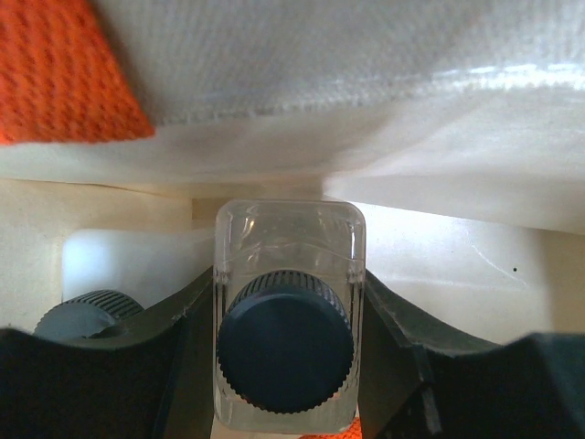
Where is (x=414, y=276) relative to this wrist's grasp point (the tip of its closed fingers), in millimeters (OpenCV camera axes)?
(93, 20, 116)

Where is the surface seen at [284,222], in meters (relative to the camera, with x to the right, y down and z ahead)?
(-0.003, -0.001, 0.117)

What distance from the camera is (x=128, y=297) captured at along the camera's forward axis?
0.382 feet

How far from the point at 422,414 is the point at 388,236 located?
8.26 inches

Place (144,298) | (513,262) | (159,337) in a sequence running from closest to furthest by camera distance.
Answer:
(159,337)
(144,298)
(513,262)

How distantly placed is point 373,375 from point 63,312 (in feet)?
0.310

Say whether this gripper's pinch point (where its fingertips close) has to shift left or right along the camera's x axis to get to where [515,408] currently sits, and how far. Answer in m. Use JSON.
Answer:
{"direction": "right", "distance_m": 0.029}

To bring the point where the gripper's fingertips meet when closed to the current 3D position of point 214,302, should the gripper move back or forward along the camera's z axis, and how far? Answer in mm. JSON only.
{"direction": "back", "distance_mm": 33}

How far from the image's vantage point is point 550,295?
25.4cm

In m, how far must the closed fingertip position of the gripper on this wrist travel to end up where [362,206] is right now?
0.129

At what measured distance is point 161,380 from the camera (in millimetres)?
74

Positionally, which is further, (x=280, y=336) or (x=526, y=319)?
(x=526, y=319)

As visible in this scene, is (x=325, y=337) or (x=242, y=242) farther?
(x=242, y=242)

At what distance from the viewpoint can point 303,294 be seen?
94mm

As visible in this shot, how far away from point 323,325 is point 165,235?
2.52 inches

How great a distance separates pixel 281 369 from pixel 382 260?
188mm

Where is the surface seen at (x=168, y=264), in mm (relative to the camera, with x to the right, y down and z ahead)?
(-43, 14, 120)

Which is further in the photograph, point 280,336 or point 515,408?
point 280,336

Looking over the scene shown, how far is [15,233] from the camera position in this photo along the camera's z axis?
4.51 inches

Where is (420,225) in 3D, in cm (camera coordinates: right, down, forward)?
(9.3, 0.1, 26.3)

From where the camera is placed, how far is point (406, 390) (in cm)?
6.9

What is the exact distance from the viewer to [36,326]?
11.2cm

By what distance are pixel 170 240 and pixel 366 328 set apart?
71 mm

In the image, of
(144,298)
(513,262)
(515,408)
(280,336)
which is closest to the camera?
(515,408)

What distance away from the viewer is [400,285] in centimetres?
26.6

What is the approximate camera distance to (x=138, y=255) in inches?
4.72

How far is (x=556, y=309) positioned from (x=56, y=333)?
301mm
